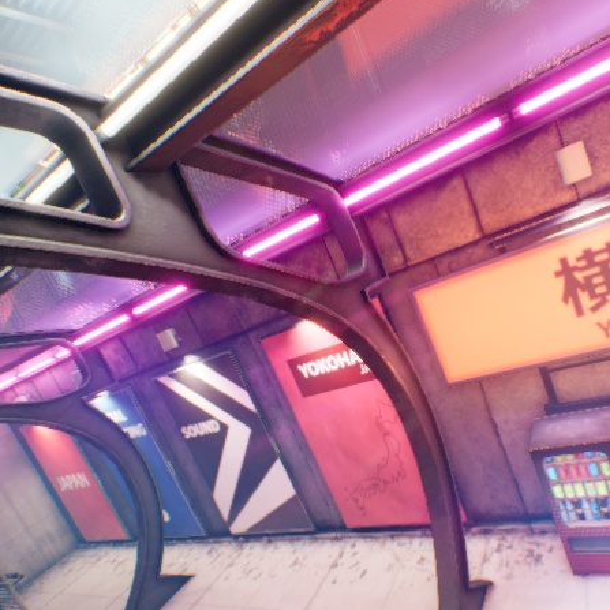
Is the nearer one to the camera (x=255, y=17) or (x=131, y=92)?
(x=255, y=17)

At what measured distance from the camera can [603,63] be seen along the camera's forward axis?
4.15 m

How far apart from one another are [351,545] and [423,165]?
727 centimetres

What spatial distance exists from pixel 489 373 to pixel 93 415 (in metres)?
8.19

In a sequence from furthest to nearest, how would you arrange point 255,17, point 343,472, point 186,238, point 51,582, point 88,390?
point 51,582
point 88,390
point 343,472
point 186,238
point 255,17

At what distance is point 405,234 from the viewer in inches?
260

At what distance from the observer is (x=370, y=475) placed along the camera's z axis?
7.95m

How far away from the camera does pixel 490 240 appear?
5.93 meters

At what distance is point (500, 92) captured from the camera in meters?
5.60

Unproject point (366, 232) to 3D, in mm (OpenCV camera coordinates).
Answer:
(889, -985, 6225)

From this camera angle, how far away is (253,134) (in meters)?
8.32

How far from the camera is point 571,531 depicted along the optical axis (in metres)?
5.30

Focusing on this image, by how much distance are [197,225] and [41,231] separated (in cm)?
120

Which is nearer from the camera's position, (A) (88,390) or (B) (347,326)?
(B) (347,326)

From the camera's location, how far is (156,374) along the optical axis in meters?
10.6

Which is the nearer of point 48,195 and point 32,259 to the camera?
point 32,259

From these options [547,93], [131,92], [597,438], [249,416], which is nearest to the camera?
[131,92]

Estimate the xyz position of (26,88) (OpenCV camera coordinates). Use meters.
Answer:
(-1.66, -1.28, 3.01)

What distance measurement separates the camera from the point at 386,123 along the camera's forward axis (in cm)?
643

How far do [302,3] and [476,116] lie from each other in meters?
3.06

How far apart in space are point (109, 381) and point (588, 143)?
9992 millimetres

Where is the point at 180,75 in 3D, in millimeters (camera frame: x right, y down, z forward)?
(-775, -1451, 3106)

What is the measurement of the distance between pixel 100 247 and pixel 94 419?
7924mm
